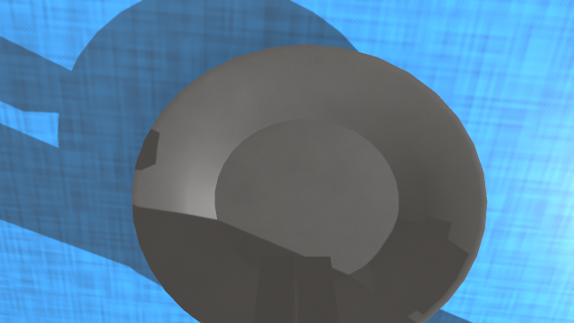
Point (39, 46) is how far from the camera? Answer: It's roughly 20.3 cm from the lens.
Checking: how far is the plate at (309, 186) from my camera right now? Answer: The depth is 21.7 cm.
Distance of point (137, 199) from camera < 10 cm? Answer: no
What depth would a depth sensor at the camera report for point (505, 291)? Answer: Around 23.8 cm.
